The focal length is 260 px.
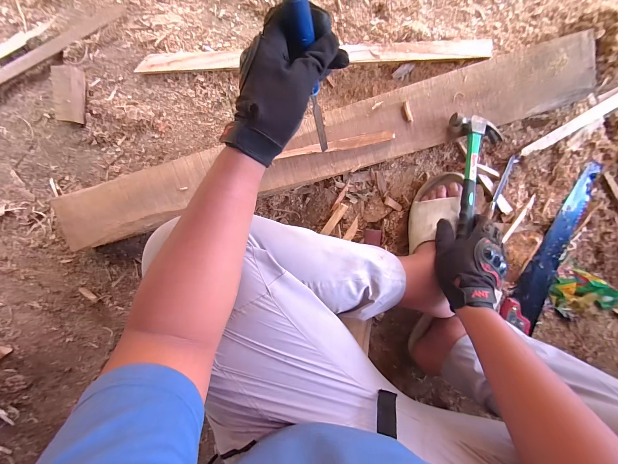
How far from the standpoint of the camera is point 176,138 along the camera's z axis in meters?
0.57

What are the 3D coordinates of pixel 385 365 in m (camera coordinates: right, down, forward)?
(0.178, 0.311, 0.607)

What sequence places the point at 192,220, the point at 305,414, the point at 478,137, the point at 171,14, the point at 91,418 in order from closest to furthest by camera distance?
the point at 91,418 → the point at 192,220 → the point at 305,414 → the point at 478,137 → the point at 171,14

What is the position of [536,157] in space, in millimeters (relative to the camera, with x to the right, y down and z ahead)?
(476, -157, 546)

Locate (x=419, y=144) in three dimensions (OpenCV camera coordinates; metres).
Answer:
(0.214, -0.170, 0.507)

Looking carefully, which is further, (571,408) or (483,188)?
(483,188)

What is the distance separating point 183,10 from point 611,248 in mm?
1046

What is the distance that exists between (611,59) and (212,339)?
2.798 ft

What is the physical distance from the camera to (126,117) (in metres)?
0.55

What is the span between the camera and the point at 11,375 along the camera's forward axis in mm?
630

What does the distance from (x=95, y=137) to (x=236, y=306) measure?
0.52m

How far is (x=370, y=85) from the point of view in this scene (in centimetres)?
55.9

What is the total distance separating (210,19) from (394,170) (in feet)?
1.65

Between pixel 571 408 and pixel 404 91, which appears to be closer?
pixel 571 408

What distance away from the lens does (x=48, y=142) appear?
0.56m

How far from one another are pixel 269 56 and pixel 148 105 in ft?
1.44

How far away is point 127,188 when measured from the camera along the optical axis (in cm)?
52.7

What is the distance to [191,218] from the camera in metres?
0.28

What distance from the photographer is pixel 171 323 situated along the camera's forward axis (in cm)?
27.3

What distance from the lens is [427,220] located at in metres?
0.51

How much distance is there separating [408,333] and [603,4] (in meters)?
0.76

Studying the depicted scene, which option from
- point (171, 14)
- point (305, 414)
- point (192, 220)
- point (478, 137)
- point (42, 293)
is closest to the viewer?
point (192, 220)

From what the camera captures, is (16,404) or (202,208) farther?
(16,404)
